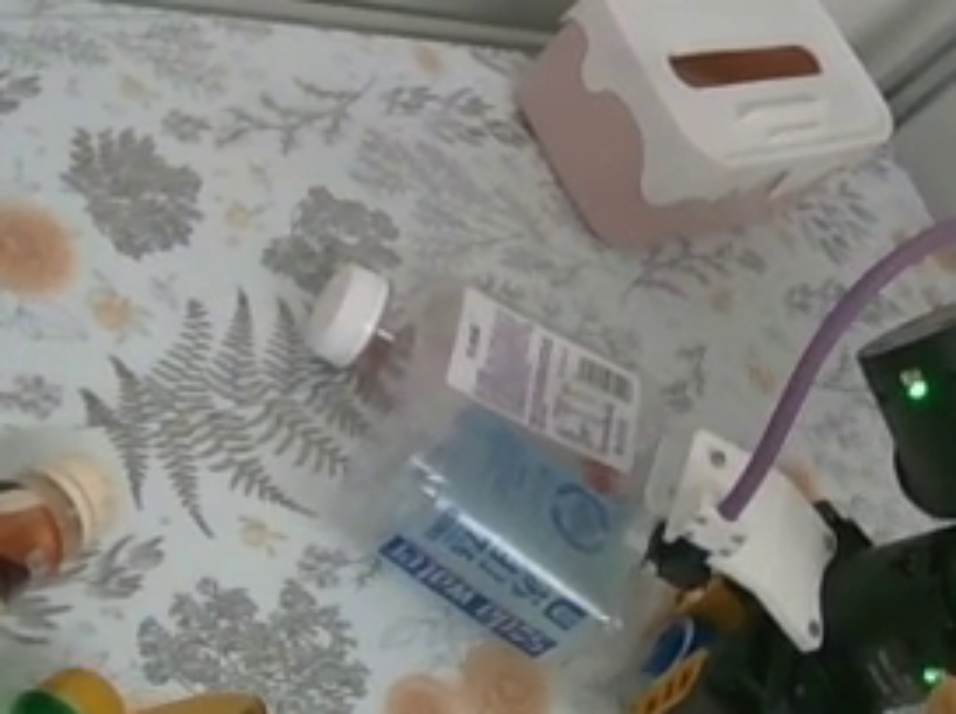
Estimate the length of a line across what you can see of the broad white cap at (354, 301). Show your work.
True size ≈ 3.9 cm
Edges: (323, 355), (373, 271)
Size in the image = √((373 - 323)² + (355 - 271)²) = 98 px
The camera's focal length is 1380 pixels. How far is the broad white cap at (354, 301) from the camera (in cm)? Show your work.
Depth = focal length · true size / size in the image = 1380 · 3.9 / 98 = 54.9 cm
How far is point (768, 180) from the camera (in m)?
0.721
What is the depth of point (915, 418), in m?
0.449
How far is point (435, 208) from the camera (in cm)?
66.0
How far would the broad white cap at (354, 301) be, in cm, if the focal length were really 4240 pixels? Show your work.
Depth = focal length · true size / size in the image = 4240 · 3.9 / 98 = 168.7 cm
